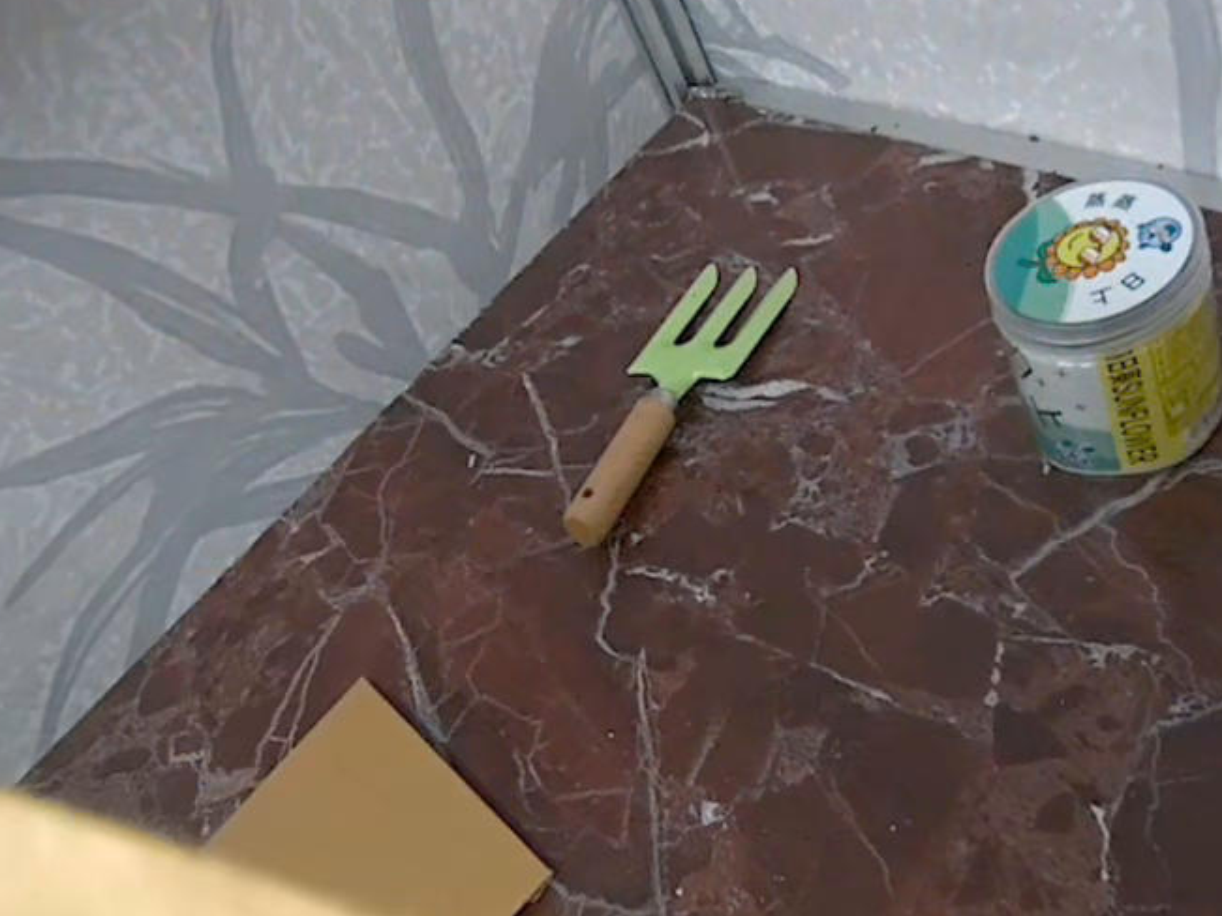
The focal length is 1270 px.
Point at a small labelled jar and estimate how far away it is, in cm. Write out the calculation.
Position in the image: (1108, 258)
Edge pixels: (1006, 340), (1213, 316)
Span in the image = √((1213 − 1006)² + (340 − 316)²) = 208 px
Physical span ≈ 7.8 cm
Depth = focal length × physical span ÷ span in the image = 1270 × 7.8 ÷ 208 = 47.6 cm
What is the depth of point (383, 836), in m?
0.57
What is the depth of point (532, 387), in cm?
73.5
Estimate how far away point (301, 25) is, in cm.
73.8
